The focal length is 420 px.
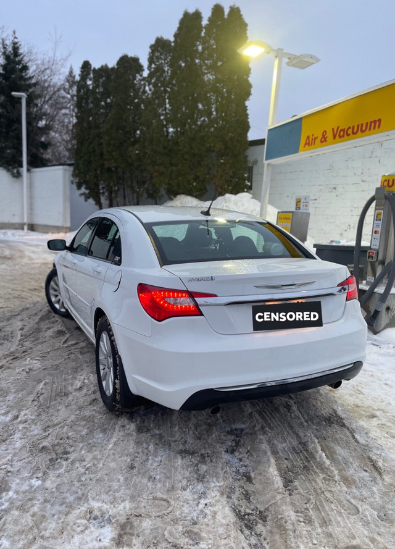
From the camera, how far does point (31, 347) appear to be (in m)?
4.64

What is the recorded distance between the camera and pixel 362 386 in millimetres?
3750

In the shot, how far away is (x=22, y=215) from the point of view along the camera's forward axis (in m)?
20.5

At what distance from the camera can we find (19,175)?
66.2 ft

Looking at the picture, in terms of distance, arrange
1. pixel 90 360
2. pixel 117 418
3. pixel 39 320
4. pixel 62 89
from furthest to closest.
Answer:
pixel 62 89 > pixel 39 320 > pixel 90 360 > pixel 117 418

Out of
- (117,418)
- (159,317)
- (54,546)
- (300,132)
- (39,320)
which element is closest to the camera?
(54,546)

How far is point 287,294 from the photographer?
254cm

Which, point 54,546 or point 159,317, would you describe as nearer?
point 54,546

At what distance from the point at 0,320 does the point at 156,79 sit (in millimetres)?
12955

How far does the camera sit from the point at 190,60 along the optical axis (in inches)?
581

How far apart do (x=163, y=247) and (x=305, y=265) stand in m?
1.00

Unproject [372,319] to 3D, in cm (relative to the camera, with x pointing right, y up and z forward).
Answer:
(215, -55, 513)

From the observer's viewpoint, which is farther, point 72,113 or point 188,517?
point 72,113

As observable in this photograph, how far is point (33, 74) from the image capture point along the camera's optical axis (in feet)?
91.4

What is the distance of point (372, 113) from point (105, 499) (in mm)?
5608

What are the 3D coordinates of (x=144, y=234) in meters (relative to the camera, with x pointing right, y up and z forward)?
(-0.39, 0.29, 3.09)

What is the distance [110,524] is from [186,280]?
4.36ft

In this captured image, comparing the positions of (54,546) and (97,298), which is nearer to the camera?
(54,546)

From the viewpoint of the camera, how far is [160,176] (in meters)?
15.6

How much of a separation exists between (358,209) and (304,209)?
7.77ft

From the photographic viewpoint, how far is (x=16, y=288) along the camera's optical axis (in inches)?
308

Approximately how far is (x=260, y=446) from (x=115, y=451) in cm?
96

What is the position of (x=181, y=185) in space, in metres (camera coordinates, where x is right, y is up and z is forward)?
(-0.59, 3.22, 15.14)
